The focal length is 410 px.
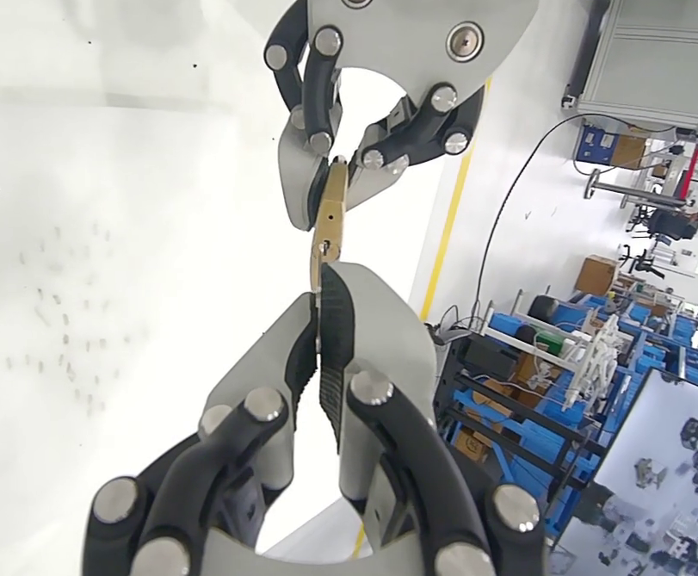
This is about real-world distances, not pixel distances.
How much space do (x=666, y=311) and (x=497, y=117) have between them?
5.933 m

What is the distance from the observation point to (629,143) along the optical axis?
3.552 metres

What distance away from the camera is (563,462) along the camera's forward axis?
2476mm

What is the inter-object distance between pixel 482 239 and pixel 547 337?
133.9 cm

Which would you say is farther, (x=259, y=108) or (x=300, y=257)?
(x=300, y=257)

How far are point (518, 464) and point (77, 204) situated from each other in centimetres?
317.6

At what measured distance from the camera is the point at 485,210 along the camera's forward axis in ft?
8.691

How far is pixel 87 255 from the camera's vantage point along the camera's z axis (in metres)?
0.235

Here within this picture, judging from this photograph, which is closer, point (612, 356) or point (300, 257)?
point (300, 257)

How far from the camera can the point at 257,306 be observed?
37.0cm

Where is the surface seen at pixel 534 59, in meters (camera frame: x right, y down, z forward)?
(1.059, -1.296, 2.401)

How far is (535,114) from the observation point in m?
2.681

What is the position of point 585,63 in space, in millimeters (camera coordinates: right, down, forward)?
(1699, -1610, 3043)

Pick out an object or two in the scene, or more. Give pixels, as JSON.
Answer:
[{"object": "lock", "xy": [330, 219]}]

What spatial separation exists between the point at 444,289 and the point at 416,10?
2.522 metres

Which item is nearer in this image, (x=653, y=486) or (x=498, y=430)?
(x=653, y=486)

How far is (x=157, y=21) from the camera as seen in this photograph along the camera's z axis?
8.72 inches

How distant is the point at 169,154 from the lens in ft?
0.836
